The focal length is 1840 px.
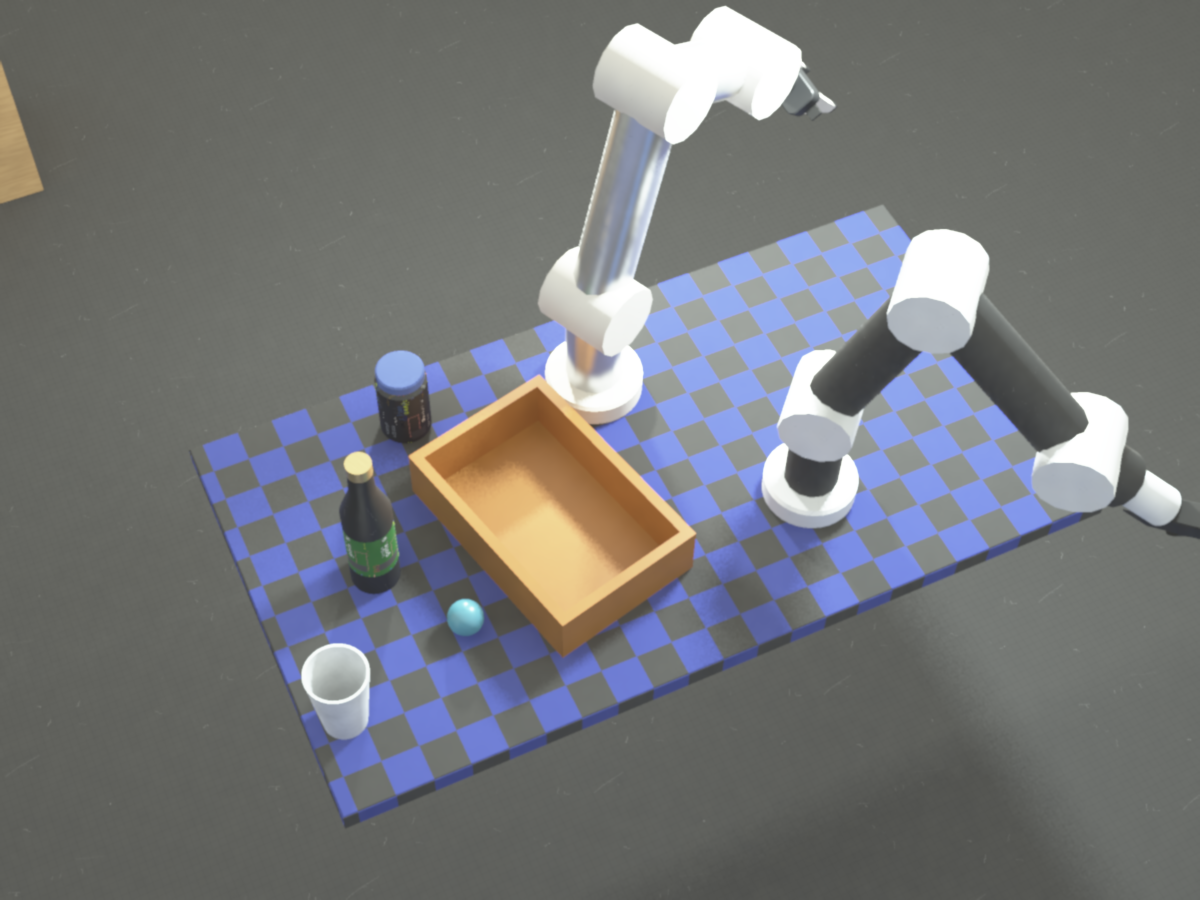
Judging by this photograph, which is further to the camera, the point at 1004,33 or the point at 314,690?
the point at 1004,33

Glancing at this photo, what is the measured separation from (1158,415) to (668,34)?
124.9cm

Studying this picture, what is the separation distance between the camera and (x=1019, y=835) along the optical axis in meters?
2.718

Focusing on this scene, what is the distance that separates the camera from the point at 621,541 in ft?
7.349

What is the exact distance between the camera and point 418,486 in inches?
88.67

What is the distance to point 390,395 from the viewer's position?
7.356ft

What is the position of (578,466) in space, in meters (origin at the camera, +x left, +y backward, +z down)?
(0.027, -2.303, 0.021)

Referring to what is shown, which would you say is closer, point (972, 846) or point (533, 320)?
point (972, 846)

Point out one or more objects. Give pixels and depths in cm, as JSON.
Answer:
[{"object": "cup", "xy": [337, 683], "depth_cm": 208.4}, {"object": "bottle", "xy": [368, 529], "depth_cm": 208.2}]

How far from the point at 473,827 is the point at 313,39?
1.721 meters

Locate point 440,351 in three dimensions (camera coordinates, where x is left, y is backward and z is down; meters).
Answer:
(0.279, -3.224, -0.172)

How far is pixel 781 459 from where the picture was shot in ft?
7.462

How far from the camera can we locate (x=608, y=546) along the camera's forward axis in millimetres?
2236

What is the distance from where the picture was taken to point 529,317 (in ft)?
10.731

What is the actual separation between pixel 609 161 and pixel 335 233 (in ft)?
4.542

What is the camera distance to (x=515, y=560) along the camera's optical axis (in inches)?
84.17

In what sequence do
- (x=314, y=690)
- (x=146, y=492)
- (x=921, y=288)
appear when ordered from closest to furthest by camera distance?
(x=921, y=288) < (x=314, y=690) < (x=146, y=492)

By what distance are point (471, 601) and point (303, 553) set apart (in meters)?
0.229
